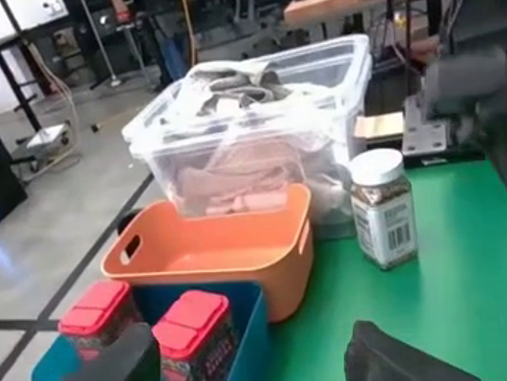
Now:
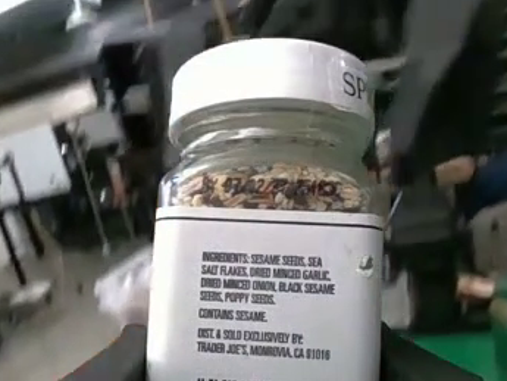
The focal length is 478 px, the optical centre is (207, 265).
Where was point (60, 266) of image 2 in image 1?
[71, 105]
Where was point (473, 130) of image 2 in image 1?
moved
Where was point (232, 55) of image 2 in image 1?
moved
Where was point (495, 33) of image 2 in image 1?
moved
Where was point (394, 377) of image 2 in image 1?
on the gripper
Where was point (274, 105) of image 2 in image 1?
moved
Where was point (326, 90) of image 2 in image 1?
moved
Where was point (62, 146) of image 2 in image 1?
out of view
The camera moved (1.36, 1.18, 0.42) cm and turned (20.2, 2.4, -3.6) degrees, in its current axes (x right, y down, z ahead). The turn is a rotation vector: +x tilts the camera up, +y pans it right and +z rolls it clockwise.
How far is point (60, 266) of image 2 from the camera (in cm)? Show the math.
In image 1: (71, 105)
Lens distortion: small
With the camera's turn undone = (71, 105) rotated by (-20.2, -2.4, 3.6) degrees = (62, 270)
Disparity in y = 270 - 266 = 4 px, too small to triangulate
Depth by eye ≈ 509.1 cm
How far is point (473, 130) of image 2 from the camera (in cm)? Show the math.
In image 1: it moved, so can't triangulate
Depth by eye ≈ 17.2 cm
